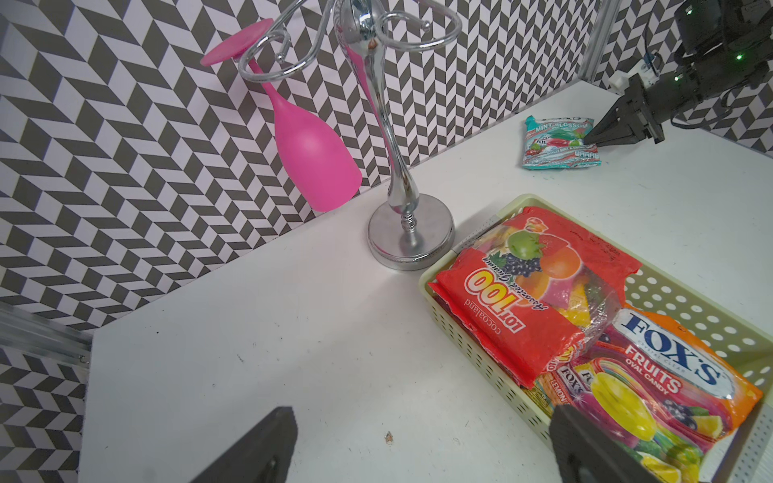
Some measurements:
1. Is the gap between the fingertips and the basket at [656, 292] smaller than 20 cm? Yes or no?
no
2. You're trying to reach the red bag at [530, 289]. Move left or right?
That's right.
3. Could you estimate how far the chrome stand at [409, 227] is from the fingertips of the gripper?
Around 35.6 cm, I'd say.
4. Robot self-check: advance 6.9 cm in gripper direction; still short of the red bag? Yes or no?
yes
